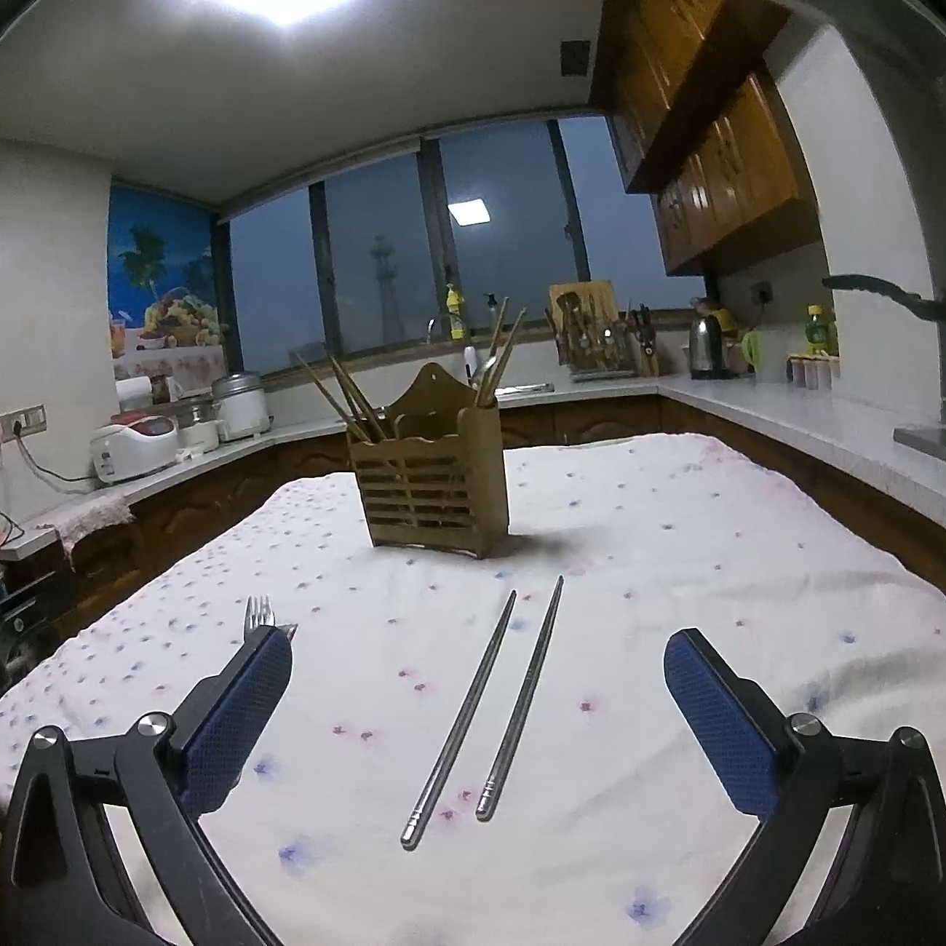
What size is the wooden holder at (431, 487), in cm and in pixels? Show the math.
Actual span ≈ 19.1 cm
Edges: (418, 372), (435, 547)
Apparent span = √((435 - 418)² + (547 - 372)²) = 176 px
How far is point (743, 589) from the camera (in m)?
0.280
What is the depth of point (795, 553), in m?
0.304
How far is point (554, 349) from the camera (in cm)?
188.2
